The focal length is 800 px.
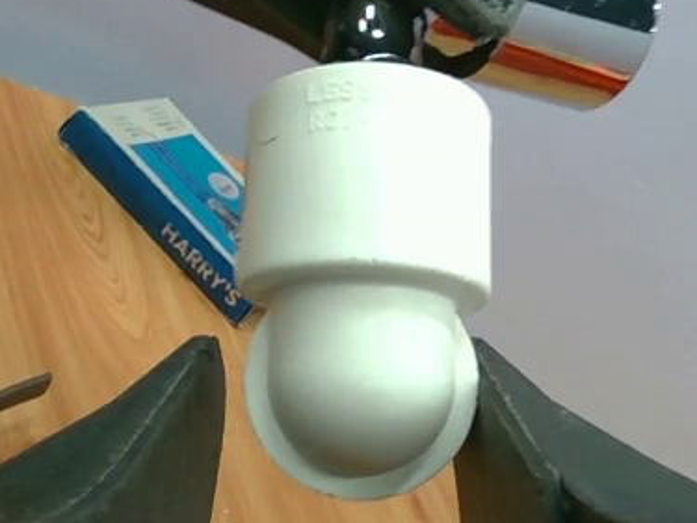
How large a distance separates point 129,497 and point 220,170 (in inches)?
22.56

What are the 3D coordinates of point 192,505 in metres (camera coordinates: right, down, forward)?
(-0.023, 0.037, 0.119)

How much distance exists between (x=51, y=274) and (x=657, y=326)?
458mm

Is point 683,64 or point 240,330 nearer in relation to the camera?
point 240,330

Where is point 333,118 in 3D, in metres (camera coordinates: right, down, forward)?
(-0.002, -0.019, 0.107)

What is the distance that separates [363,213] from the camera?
105 millimetres

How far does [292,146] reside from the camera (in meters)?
0.109

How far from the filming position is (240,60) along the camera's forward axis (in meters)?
0.743

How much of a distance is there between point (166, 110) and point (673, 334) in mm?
443

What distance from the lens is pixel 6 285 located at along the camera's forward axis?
0.442m

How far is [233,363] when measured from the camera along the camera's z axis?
53.1 centimetres

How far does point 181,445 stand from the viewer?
11.1cm

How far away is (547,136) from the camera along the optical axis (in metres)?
0.736

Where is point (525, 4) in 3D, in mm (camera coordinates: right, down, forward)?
(27, -40, 124)

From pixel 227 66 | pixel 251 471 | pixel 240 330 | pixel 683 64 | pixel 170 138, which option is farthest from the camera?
pixel 227 66

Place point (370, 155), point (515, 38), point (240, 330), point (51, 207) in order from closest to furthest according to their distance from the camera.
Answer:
point (370, 155)
point (515, 38)
point (51, 207)
point (240, 330)

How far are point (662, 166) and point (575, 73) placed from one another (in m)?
0.568

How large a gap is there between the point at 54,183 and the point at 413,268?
1.588ft

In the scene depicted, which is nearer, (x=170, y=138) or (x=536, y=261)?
(x=170, y=138)

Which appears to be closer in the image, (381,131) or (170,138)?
(381,131)

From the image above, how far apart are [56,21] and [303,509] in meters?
0.425

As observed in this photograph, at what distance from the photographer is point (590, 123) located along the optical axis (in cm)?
71.1

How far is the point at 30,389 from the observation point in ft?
1.208
